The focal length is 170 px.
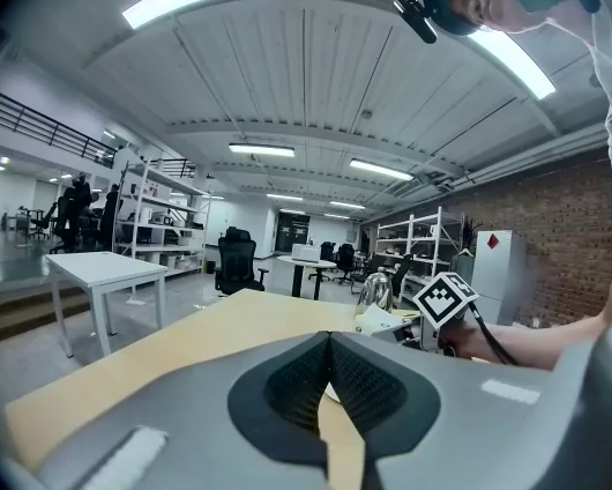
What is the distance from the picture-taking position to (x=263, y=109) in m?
2.158

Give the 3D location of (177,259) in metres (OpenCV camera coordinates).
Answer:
(-2.586, 0.277, 3.116)

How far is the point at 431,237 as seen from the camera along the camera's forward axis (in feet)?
8.928

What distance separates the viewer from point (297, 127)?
2.454 meters

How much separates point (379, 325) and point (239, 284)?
196.5 cm

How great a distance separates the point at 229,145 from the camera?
270.6 cm

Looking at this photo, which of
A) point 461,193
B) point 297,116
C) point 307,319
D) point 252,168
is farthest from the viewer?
point 252,168

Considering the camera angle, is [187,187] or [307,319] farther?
[187,187]

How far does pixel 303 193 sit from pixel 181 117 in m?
3.454

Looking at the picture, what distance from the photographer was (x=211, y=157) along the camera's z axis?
3941 millimetres

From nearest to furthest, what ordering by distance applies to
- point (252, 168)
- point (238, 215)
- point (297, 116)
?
point (297, 116) → point (252, 168) → point (238, 215)

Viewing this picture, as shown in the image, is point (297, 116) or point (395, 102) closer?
point (395, 102)

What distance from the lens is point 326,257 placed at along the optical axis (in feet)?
16.573

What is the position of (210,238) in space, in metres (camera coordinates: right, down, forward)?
(-3.061, -0.210, 5.305)

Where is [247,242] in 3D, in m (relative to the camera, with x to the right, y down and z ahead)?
(-0.817, -0.042, 2.403)

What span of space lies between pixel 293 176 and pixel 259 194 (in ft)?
4.335

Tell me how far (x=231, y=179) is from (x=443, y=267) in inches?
231.48

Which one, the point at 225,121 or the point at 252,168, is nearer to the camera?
the point at 225,121

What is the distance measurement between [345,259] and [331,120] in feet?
11.209

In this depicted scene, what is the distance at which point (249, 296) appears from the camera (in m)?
0.844

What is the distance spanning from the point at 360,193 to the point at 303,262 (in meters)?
3.162

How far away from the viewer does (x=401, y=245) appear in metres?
4.196

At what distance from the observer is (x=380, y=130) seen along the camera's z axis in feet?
7.183
